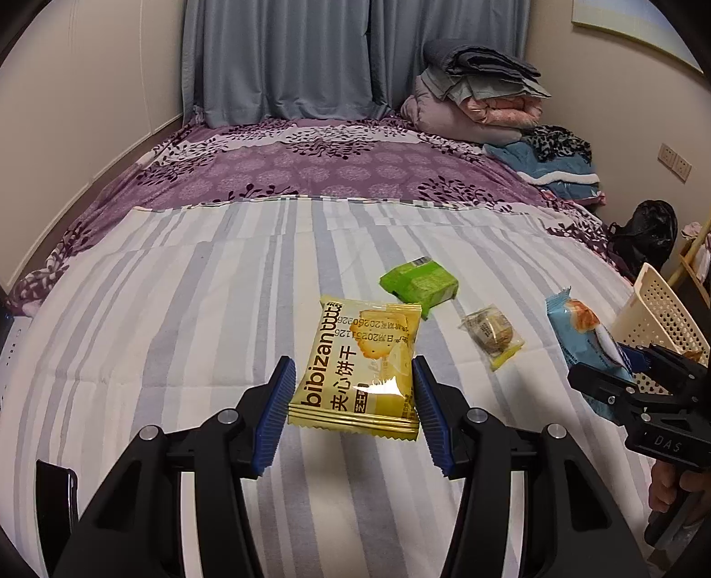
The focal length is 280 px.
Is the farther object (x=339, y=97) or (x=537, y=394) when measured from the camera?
(x=339, y=97)

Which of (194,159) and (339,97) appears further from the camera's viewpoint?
(339,97)

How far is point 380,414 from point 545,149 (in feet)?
4.440

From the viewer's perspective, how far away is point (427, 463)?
184 mm

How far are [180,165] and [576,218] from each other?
1.439m

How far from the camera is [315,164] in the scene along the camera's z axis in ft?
2.548

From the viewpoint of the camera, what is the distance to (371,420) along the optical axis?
0.323 feet

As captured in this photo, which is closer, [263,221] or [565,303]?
[565,303]

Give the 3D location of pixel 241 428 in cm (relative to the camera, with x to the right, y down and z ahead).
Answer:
(-3.3, 4.0, 6.9)

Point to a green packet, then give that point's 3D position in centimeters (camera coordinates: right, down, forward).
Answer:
[418,283], at (6.9, -0.6, 30.1)

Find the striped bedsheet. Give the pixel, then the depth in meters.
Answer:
[172,313], 0.276 meters

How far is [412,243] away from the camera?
418 millimetres

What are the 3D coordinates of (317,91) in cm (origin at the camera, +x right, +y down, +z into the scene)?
(-18.3, -97.6, 111.6)

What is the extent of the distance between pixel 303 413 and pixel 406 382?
4.3 centimetres

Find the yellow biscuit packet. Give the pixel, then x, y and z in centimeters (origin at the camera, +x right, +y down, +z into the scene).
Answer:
(358, 375), at (0.1, 3.5, 10.9)

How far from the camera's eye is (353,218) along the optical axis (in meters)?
0.532

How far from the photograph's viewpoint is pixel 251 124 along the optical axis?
1.093 m

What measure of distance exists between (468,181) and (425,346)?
2.491ft

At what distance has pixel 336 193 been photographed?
2.151 feet

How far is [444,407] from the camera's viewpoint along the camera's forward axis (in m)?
0.080

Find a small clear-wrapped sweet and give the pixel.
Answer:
(491, 333)
